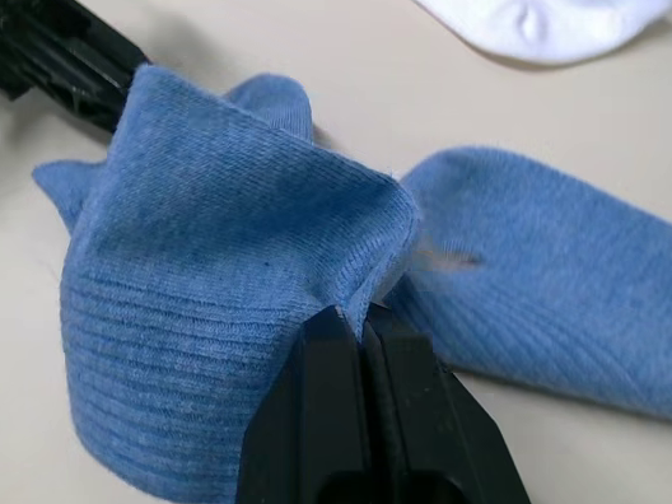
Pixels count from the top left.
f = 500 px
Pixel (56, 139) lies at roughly 19.3cm from the camera.
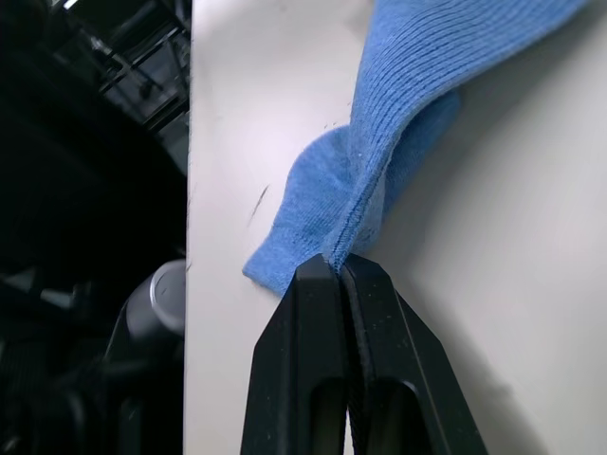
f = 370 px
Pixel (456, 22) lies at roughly 11.2cm from the camera.
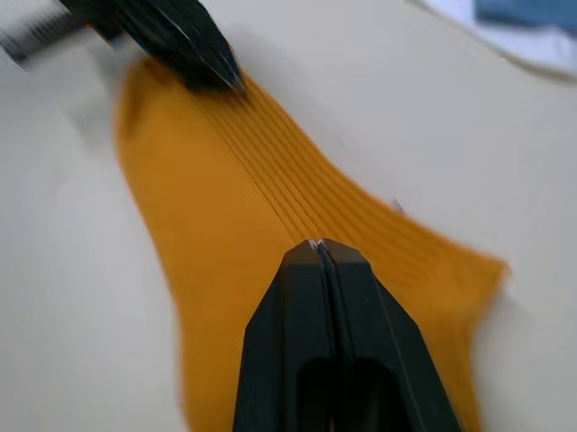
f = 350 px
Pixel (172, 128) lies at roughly 16.8cm from the camera.
